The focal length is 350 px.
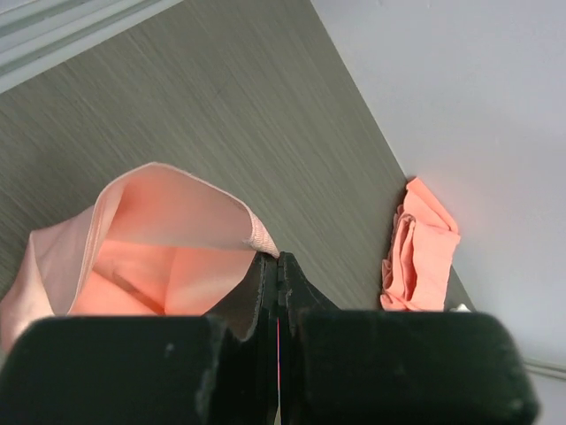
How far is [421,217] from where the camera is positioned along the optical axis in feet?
2.359

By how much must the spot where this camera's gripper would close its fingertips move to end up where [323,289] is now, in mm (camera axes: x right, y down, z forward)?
(67, 103, 411)

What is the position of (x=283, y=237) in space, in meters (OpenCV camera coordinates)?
(-0.001, 0.034, 0.516)

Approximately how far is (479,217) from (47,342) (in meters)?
0.809

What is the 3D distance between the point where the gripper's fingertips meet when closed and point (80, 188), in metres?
0.289

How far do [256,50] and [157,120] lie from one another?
7.86 inches

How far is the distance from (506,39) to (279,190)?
383 millimetres

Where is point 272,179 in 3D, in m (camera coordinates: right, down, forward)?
(-0.016, -0.052, 0.514)

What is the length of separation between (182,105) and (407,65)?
38.4 cm

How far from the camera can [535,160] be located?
1.886 ft

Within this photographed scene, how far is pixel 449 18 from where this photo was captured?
1.644ft

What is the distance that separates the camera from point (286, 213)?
20.70 inches

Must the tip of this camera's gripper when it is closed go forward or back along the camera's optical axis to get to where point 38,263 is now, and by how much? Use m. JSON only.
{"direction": "forward", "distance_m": 0.157}

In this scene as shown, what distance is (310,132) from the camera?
0.573 m

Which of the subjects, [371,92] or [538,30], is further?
[371,92]

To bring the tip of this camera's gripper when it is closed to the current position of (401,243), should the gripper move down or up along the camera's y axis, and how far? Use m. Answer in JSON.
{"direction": "down", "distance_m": 0.039}

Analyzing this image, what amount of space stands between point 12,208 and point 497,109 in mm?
657

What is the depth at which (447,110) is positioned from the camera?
23.50 inches

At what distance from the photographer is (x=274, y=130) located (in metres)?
0.522

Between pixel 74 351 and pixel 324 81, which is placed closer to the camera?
pixel 74 351

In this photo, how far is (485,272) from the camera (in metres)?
0.818

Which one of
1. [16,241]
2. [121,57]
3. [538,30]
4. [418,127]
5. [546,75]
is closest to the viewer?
[16,241]

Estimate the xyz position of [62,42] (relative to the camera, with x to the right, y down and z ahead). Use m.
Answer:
(-0.227, -0.176, 0.351)

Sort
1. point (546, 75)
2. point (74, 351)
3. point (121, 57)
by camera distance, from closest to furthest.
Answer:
point (74, 351), point (121, 57), point (546, 75)

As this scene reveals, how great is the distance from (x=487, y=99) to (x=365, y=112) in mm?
209

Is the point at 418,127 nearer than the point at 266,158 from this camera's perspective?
No

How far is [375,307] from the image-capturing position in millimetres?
644
